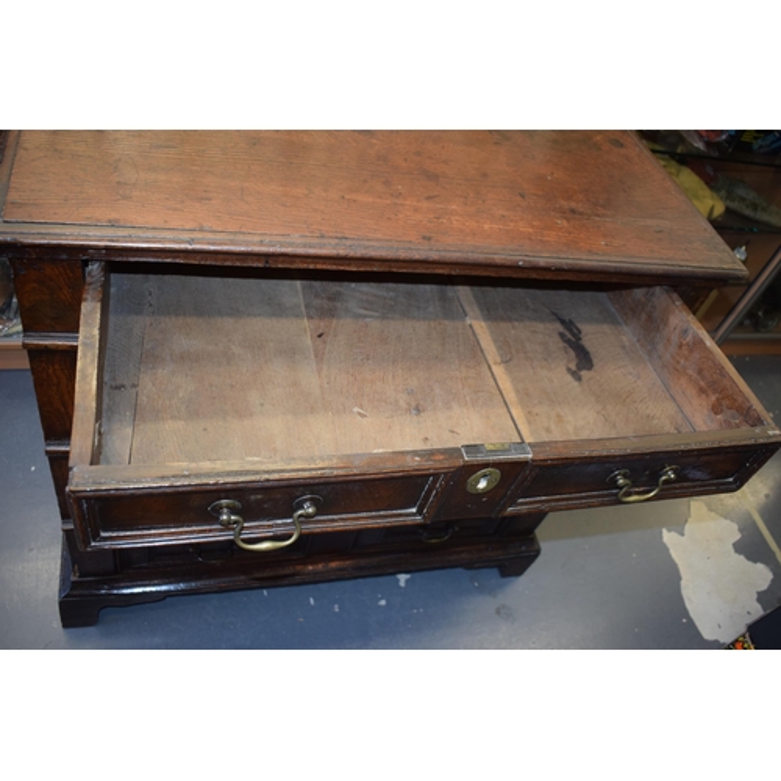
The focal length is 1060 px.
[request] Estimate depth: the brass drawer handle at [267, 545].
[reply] 1.20 m
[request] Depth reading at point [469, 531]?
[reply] 1.65 m
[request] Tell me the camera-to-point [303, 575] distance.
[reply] 1.58 m
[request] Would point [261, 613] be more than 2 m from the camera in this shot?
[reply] No
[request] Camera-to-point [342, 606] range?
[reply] 1.65 m
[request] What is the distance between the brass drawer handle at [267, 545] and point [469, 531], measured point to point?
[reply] 0.53 m
